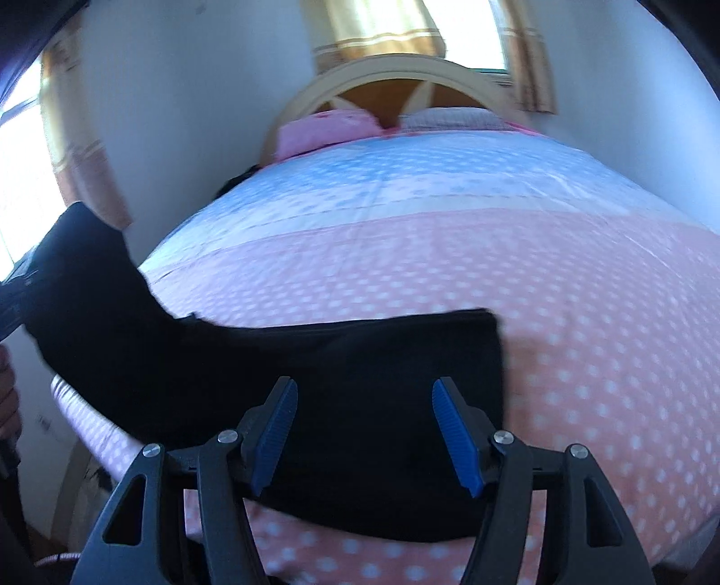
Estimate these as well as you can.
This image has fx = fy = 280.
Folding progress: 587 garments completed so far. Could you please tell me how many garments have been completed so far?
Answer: So far, 587 garments have been completed.
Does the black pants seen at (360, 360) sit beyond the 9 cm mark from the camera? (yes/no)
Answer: yes
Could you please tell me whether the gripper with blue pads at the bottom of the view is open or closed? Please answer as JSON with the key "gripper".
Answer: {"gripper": "open"}
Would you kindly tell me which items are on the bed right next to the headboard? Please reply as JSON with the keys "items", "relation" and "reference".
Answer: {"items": ["pink pillow", "grey pillow"], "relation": "next to", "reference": "headboard"}
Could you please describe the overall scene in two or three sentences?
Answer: The photo shows a bedroom with pale walls, curtained windows and a large bed with a pink and blue polka-dot cover. A piece of black fabric is spread over the near part of the bed, with its left end lifted up. Dark gripper parts with blue pads are visible in the foreground.
